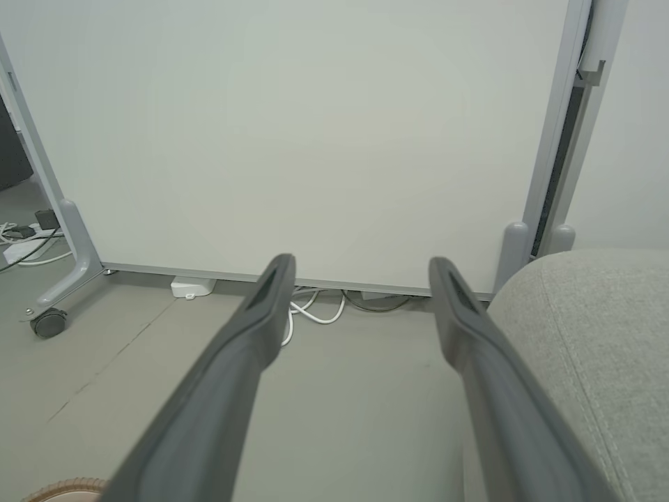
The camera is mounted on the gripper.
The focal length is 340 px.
Estimate the camera's range to pixel 313,247. In centimetres, please. Number only.
=> 71.9
Estimate the camera's range to pixel 262,467. In centimetres, please. Number only.
=> 50.0
Estimate the camera's range to pixel 10,331. In centimetres, please. Number only.
=> 79.4
Estimate the camera's range to pixel 307,51. In centimetres, please. Number only.
=> 53.1
Estimate the camera's range to pixel 90,446. In centimetres, please. Number only.
=> 54.6
